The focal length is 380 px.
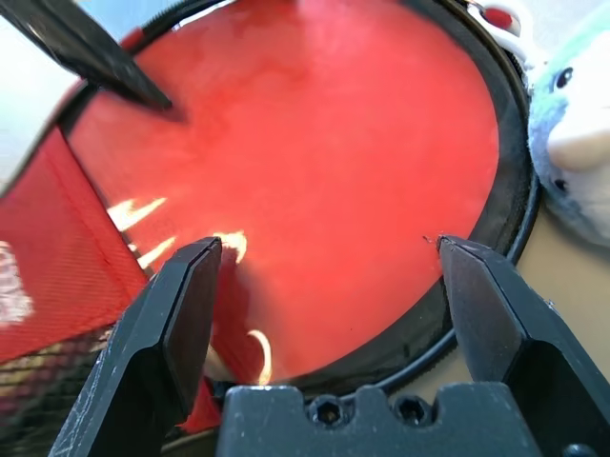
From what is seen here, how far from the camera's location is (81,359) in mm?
116

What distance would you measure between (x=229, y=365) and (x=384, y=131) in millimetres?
99

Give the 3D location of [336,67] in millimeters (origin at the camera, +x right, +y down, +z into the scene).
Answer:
(15, -67, 154)

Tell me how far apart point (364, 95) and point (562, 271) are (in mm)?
95

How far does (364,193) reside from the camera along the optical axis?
13.4 centimetres

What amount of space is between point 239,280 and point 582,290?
114mm

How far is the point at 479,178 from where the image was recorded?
0.134 m

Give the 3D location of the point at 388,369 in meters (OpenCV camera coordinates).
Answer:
(0.027, 0.042, 0.112)

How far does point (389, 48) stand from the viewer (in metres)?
0.155

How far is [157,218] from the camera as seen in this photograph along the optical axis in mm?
136

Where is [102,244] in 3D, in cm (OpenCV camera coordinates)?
(-6.8, 0.5, 12.9)

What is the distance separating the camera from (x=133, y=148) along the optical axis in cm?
14.6

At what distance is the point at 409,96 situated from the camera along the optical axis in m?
0.147

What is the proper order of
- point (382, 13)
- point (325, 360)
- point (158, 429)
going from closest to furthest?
point (158, 429), point (325, 360), point (382, 13)

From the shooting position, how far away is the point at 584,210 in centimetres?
12.0

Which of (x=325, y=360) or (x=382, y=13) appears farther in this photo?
(x=382, y=13)

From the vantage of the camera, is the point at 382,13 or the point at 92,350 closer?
the point at 92,350

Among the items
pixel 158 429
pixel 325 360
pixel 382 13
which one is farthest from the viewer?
pixel 382 13

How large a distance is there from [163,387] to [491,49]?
16.7 centimetres

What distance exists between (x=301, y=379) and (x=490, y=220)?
0.272 feet

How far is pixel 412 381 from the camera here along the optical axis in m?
0.112

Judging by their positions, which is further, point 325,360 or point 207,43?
point 207,43

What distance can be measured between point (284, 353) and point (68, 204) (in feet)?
0.312
